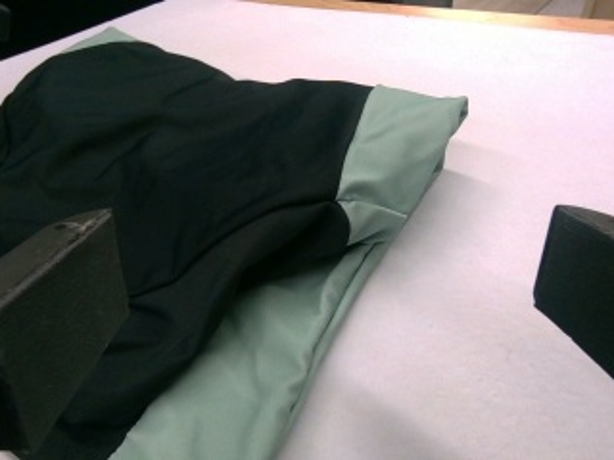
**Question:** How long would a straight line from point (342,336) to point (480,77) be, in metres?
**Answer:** around 0.252 m

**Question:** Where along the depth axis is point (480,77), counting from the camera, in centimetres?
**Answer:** around 32.3 cm

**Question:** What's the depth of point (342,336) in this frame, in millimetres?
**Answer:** around 170 mm

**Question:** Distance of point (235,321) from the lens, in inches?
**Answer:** around 6.9 in

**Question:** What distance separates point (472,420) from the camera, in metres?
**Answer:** around 0.140 m

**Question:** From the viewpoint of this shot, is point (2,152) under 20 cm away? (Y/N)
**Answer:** N

